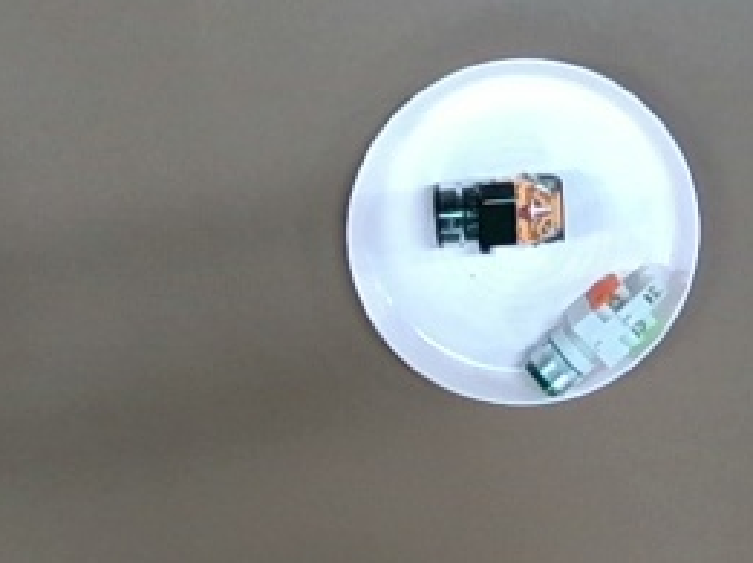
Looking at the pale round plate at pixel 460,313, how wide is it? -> 0.187 metres
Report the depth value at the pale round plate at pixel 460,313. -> 0.613 metres
